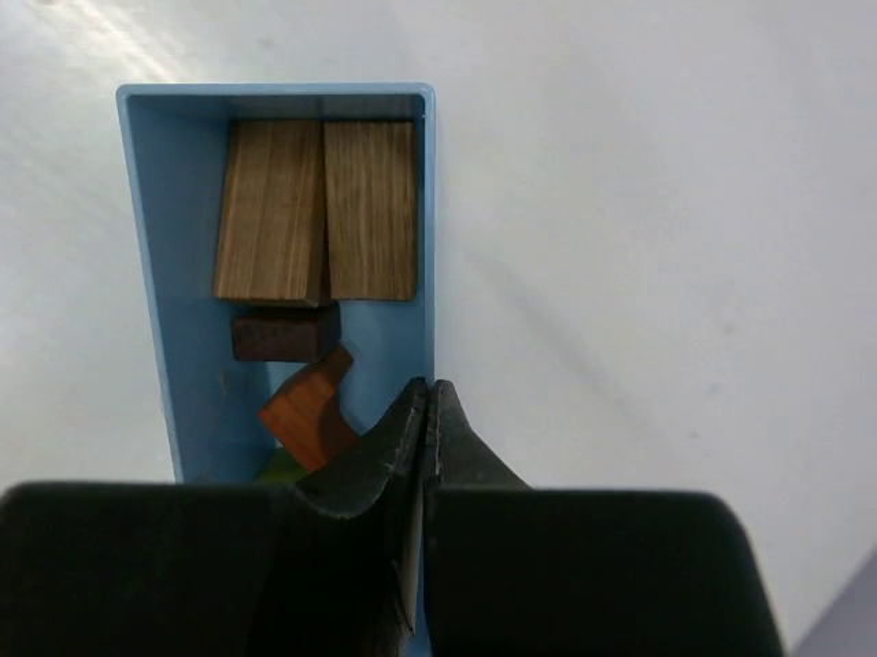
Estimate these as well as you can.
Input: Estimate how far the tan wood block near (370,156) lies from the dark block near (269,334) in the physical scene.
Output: 64 mm
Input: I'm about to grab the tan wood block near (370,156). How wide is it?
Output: 27 mm
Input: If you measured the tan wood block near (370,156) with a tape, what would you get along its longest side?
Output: 53 mm
